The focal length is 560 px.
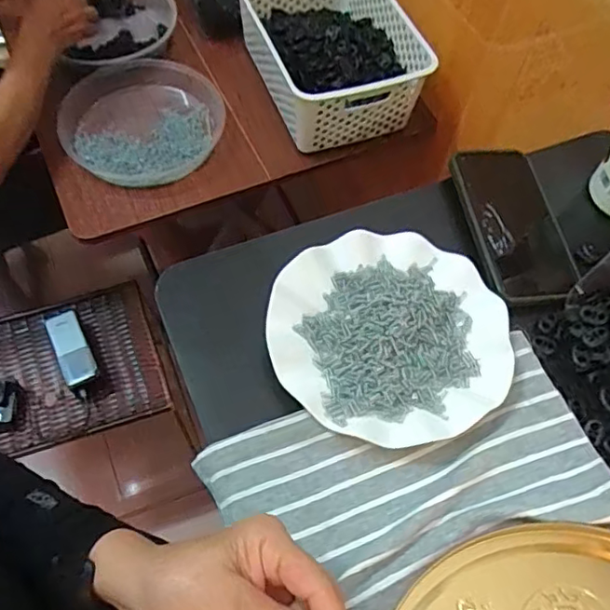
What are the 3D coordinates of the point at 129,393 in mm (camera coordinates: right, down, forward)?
(-283, 144, 877)

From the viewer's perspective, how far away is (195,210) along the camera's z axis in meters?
0.825

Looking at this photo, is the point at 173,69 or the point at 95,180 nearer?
the point at 95,180

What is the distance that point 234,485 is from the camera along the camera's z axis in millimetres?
388

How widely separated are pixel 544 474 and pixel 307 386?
18.2cm

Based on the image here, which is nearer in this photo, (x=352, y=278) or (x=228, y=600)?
(x=228, y=600)

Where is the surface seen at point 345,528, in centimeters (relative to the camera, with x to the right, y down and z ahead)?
(2.8, 15.7, 38.1)

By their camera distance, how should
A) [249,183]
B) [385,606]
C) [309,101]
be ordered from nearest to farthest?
[385,606]
[309,101]
[249,183]

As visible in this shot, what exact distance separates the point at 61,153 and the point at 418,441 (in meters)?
0.661

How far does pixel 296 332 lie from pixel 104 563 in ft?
0.704

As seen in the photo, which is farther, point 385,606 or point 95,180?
point 95,180

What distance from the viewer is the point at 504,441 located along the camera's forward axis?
1.369 feet

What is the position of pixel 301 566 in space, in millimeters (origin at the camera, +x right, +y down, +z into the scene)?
(-2, 141, 290)

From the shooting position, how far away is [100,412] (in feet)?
2.811

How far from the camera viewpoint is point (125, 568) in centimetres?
29.9

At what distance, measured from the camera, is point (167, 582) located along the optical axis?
280mm

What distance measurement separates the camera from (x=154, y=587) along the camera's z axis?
281mm

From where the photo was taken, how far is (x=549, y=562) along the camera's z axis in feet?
1.225

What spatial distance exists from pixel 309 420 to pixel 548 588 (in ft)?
0.630

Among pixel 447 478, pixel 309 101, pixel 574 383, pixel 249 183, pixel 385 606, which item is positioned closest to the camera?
pixel 385 606

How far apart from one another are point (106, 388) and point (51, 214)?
1.217ft

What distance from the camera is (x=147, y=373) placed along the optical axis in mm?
896

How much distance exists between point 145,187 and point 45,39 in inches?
10.35
